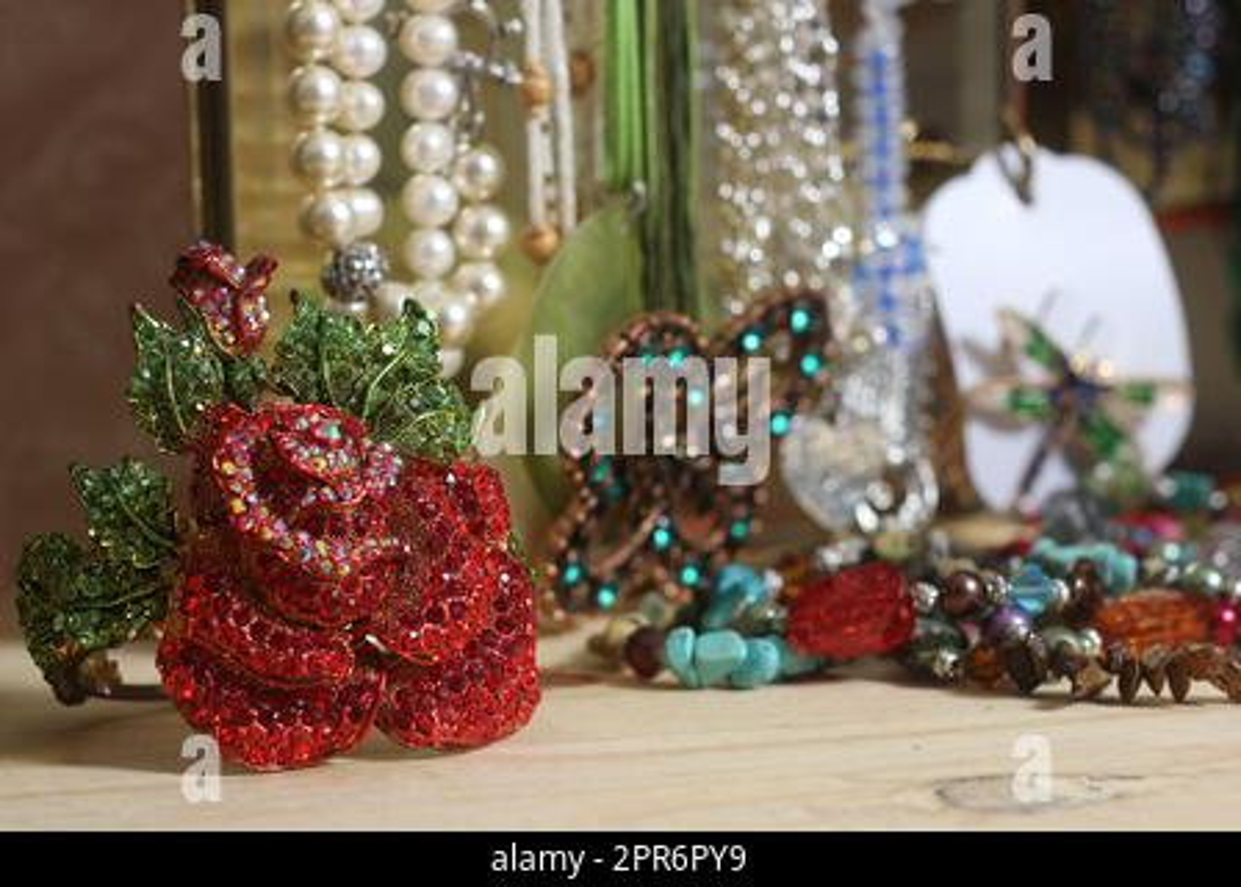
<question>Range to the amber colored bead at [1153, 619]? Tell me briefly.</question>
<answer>It's 15.6 inches away.</answer>
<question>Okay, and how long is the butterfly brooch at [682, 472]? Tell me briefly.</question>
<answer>I'd put the butterfly brooch at [682, 472] at 2.5 inches.</answer>
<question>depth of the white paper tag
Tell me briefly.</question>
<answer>Roughly 20.2 inches from the viewpoint.</answer>
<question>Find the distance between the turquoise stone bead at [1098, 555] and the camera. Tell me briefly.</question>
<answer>The depth is 16.3 inches.</answer>
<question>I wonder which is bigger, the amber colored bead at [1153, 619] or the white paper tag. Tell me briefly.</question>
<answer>Looks like the white paper tag.</answer>
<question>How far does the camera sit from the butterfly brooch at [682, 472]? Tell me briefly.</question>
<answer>Around 16.9 inches.</answer>
